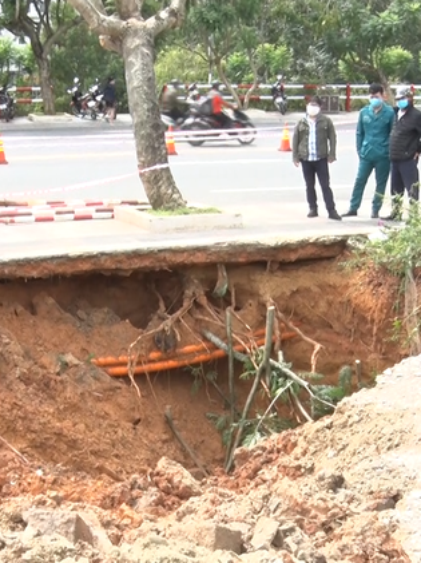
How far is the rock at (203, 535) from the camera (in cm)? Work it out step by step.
Edges: (174, 528), (244, 543)
True size ≈ 32.3 cm
Size in pixels = √((244 − 174)² + (543 − 528)²) = 72 px
Focal length ≈ 1010 px
Depth = focal length × true size / size in pixels = 1010 × 32.3 / 72 = 453.1 cm
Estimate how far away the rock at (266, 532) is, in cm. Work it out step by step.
Edges: (268, 517), (256, 550)
True size ≈ 16.2 cm
Size in pixels = √((268 − 256)² + (550 − 517)²) = 35 px
Depth = focal length × true size / size in pixels = 1010 × 16.2 / 35 = 467.5 cm
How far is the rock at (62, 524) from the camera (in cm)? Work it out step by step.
Edges: (22, 514), (91, 531)
True size ≈ 32.5 cm
Size in pixels = √((91 − 22)² + (531 − 514)²) = 71 px
Depth = focal length × true size / size in pixels = 1010 × 32.5 / 71 = 462.3 cm
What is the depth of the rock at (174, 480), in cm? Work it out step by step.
Edges: (153, 468), (201, 492)
True size ≈ 33.7 cm
Size in pixels = √((201 − 153)² + (492 − 468)²) = 54 px
Depth = focal length × true size / size in pixels = 1010 × 33.7 / 54 = 630.3 cm
